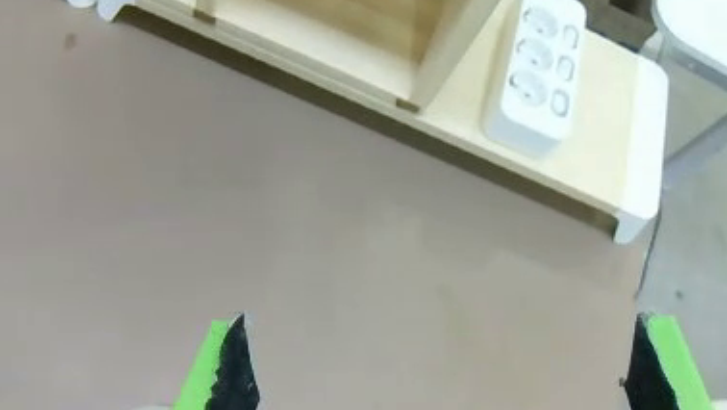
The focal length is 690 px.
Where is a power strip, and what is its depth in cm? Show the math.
Pixel: (541, 66)
Endpoints: (498, 58), (576, 78)
Span in pixels = √((576 - 498)² + (78 - 58)²) = 81 px
Physical span ≈ 7.6 cm
Distance = focal length · physical span / span in pixels = 690 · 7.6 / 81 = 64.7 cm
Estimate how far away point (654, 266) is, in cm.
182.8
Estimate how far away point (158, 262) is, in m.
0.519
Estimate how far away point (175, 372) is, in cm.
48.6
